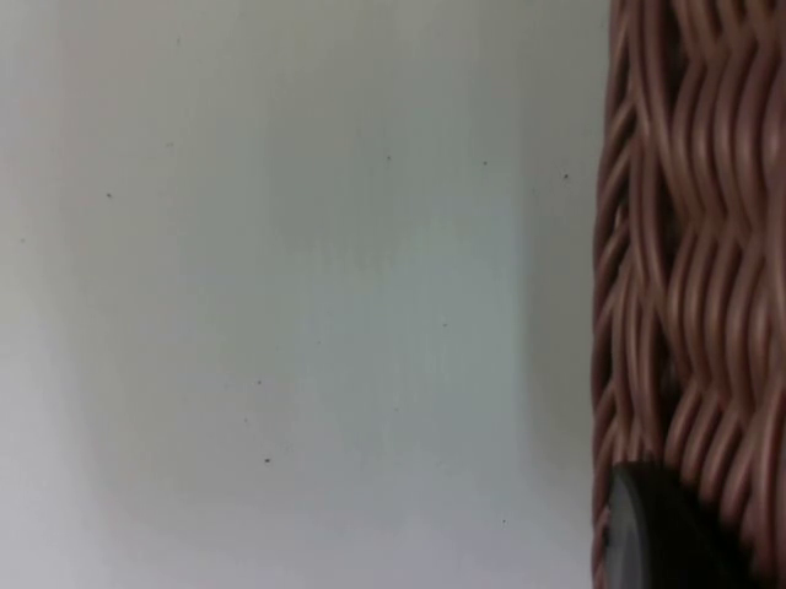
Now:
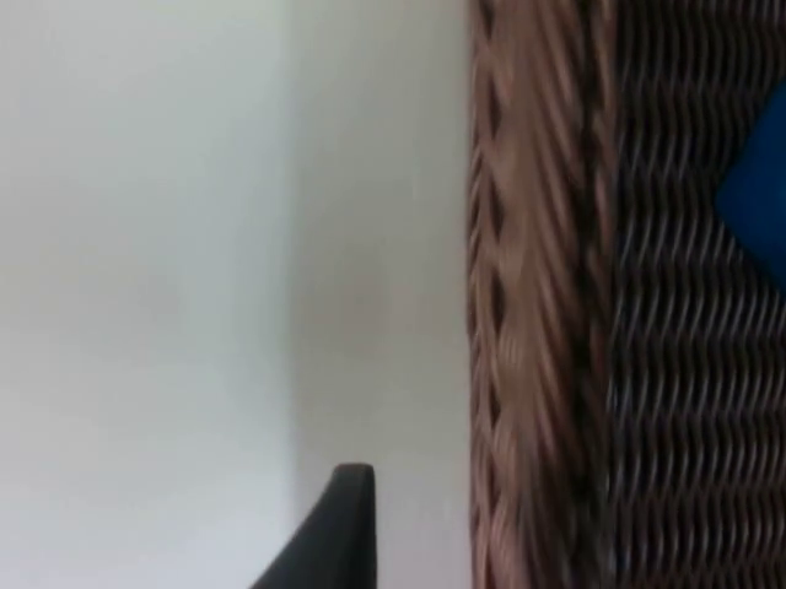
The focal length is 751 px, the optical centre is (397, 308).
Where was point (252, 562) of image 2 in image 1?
out of view
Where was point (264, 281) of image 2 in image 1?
out of view
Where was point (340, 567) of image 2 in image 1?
on the gripper
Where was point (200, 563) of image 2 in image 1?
out of view
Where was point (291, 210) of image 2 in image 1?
out of view
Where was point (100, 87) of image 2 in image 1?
out of view
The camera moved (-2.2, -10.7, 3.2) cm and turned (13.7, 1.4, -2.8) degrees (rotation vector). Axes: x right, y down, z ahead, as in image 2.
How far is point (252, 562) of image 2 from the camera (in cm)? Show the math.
In image 1: out of view, so can't triangulate
Depth by eye ~ 18.4 cm
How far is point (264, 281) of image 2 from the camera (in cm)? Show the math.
In image 1: out of view, so can't triangulate
Depth by eye ~ 18.4 cm
